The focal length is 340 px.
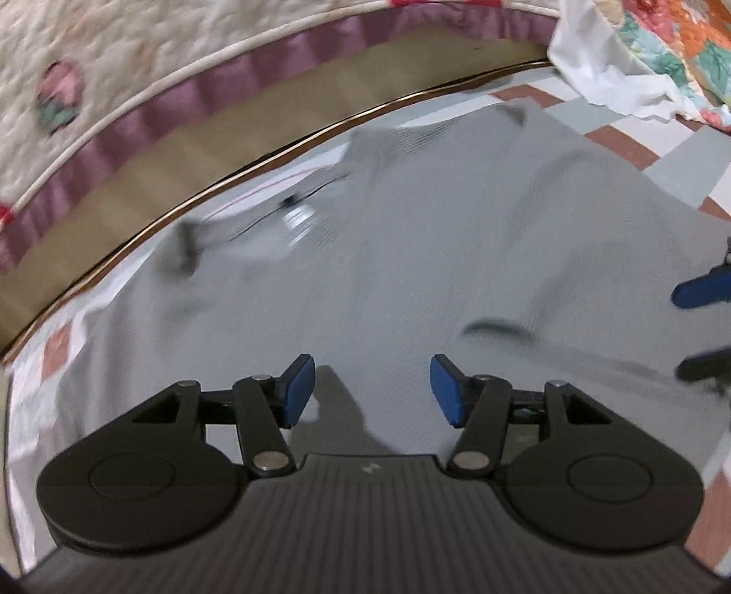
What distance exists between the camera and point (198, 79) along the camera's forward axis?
250mm

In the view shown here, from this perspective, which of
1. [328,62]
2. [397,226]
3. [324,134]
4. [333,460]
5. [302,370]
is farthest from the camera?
[324,134]

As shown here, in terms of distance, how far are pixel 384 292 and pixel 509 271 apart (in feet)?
0.24

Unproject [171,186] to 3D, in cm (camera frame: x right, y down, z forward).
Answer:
(-21.5, -10.9, 31.7)

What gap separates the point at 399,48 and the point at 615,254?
1.013ft

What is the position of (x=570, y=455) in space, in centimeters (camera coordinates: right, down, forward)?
(4.1, 3.4, 5.4)

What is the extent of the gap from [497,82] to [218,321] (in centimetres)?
41.4

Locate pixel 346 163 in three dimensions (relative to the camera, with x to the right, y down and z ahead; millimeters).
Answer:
(-19, -101, 270)

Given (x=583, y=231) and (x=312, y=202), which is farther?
(x=312, y=202)

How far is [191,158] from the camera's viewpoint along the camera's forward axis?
1.010ft

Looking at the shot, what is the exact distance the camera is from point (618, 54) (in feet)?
0.98

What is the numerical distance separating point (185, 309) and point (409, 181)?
0.19 m

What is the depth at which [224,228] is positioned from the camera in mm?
262

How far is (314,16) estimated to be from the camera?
25.3 cm

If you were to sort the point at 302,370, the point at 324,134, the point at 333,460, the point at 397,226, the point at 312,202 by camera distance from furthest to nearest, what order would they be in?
the point at 324,134, the point at 312,202, the point at 397,226, the point at 302,370, the point at 333,460

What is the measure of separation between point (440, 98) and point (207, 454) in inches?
15.88

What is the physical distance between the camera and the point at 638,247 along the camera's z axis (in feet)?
0.55

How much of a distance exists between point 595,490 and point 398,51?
1.334 ft

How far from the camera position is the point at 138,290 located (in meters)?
0.22

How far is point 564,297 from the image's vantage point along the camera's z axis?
0.532ft

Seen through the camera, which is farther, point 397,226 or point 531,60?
point 531,60

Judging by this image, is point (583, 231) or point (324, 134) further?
point (324, 134)

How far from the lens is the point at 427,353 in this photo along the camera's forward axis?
173mm
